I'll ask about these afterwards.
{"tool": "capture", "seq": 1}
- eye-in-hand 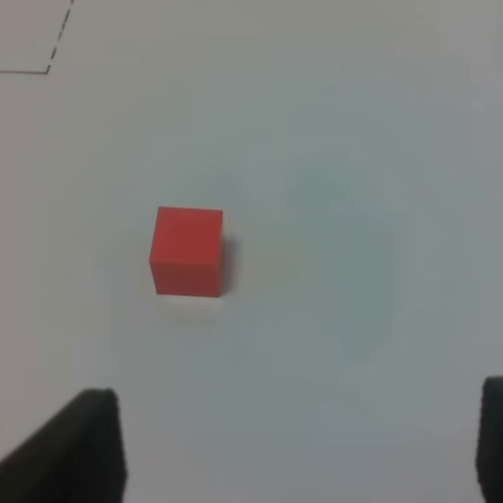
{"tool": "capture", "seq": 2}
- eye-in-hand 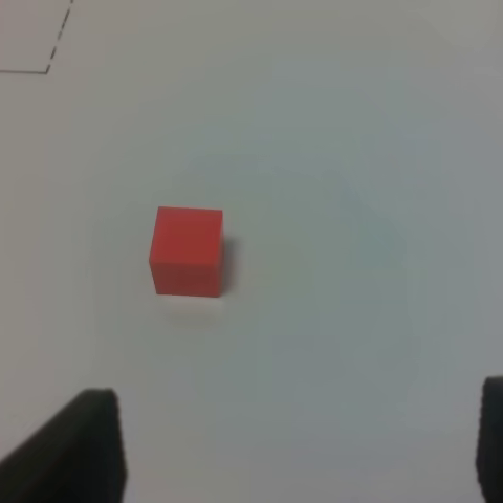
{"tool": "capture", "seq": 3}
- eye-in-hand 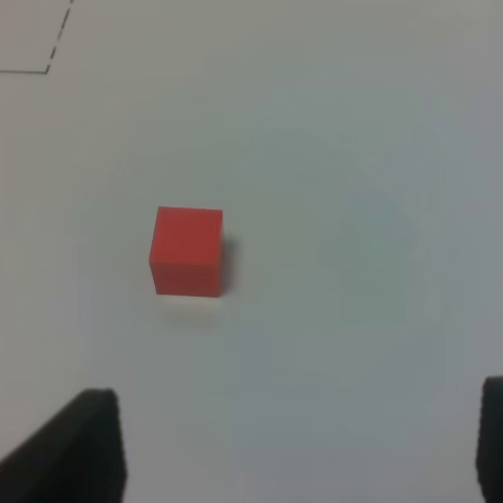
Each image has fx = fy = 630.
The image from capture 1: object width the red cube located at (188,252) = 4.4 centimeters.
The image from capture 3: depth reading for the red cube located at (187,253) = 37.6 centimeters.
